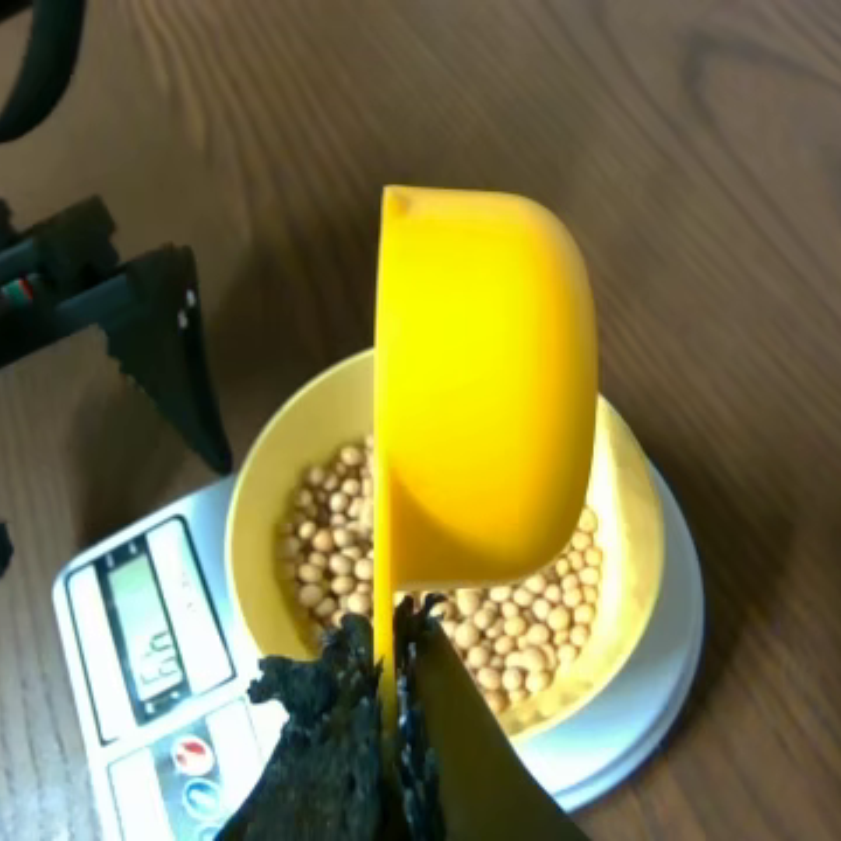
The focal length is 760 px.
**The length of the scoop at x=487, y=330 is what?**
53 mm

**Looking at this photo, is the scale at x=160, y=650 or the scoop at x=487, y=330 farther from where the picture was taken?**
The scale

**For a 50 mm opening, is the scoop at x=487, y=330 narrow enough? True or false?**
True

